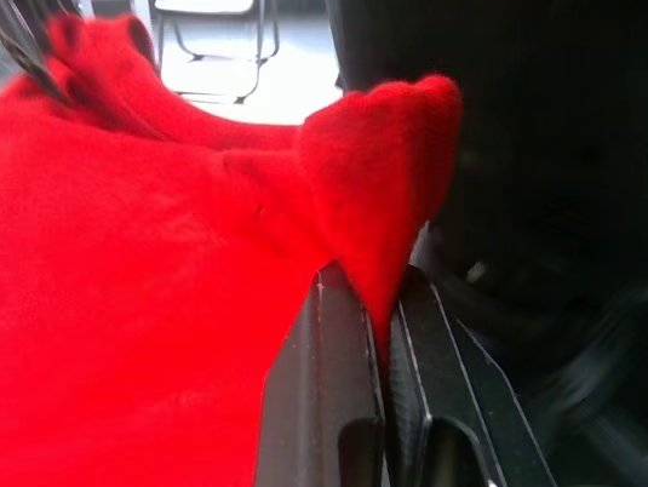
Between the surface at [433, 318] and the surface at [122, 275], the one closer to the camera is the surface at [433, 318].
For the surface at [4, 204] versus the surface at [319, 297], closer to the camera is the surface at [319, 297].
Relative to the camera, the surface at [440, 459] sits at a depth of 6.1 centimetres.
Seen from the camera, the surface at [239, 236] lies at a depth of 13.3 centimetres.
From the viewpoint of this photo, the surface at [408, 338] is 6.8 centimetres away.
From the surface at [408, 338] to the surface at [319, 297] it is 1.5 centimetres.
